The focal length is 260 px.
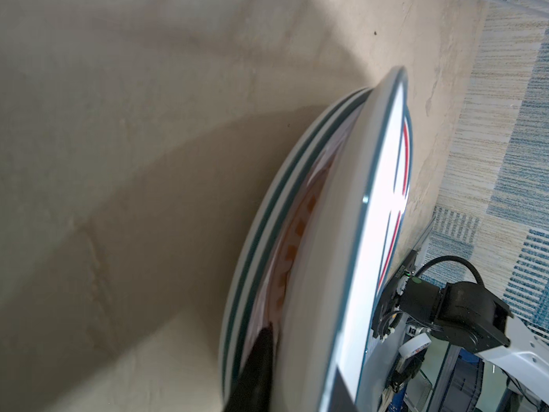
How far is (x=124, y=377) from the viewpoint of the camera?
98mm

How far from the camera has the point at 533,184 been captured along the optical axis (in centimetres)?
52.0

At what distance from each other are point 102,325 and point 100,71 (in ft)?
0.225

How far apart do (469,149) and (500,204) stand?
0.456ft

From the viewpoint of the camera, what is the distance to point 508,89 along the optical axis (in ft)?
1.685

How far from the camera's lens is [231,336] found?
3.55 inches

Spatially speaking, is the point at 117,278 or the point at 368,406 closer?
the point at 368,406

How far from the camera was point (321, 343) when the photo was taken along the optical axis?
0.204ft

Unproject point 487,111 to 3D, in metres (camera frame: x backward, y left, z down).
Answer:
(-0.547, -0.483, -0.199)

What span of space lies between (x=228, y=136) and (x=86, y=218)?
0.160 ft

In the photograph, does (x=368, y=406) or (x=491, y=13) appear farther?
(x=491, y=13)

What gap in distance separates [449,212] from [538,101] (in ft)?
0.929

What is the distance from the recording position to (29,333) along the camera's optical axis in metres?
0.073

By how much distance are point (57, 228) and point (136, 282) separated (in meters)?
0.029

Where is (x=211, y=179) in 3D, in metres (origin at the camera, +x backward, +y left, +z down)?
(-0.098, 0.023, -0.009)

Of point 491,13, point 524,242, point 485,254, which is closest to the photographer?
point 491,13

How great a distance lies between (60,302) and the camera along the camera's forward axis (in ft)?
0.249

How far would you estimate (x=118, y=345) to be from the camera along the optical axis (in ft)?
0.304

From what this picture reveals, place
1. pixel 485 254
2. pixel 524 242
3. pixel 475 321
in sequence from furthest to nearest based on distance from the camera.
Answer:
pixel 485 254
pixel 524 242
pixel 475 321

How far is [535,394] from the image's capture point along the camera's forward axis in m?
0.339

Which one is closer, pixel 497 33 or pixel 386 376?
pixel 497 33

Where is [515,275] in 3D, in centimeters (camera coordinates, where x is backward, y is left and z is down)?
(-58.2, -57.1, 15.5)
